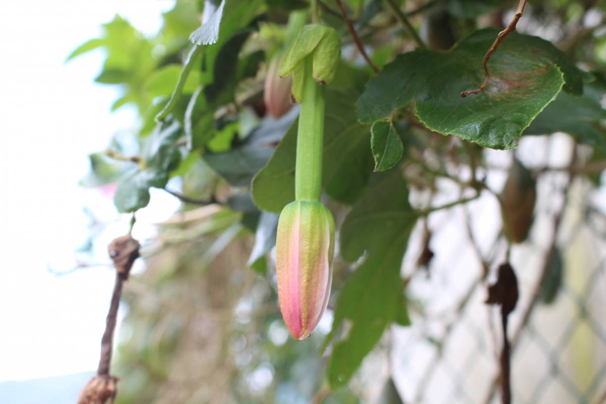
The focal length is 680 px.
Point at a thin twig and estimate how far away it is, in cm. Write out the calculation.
Position in the image: (110, 327)
Endpoints: (102, 374), (118, 273)
Span in the image = √((118 - 102)² + (374 - 273)²) = 102 px
True span ≈ 4.1 cm
Depth = focal length × true span / span in the image = 680 × 4.1 / 102 = 27.3 cm
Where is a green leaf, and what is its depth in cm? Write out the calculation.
Position in the image: (465, 72)
Endpoints: (358, 101), (582, 78)
Span in the image = √((582 - 358)² + (101 - 78)²) = 225 px
True span ≈ 8.0 cm
Depth = focal length × true span / span in the image = 680 × 8.0 / 225 = 24.2 cm
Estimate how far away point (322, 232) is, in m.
0.219
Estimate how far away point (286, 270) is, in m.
0.216
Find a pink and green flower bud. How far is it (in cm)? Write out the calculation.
Position in the image: (305, 264)
Endpoints: (301, 339), (306, 200)
Span in the image = √((306 - 301)² + (339 - 200)²) = 139 px
True span ≈ 4.4 cm
Depth = focal length × true span / span in the image = 680 × 4.4 / 139 = 21.5 cm
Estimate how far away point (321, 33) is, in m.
0.238
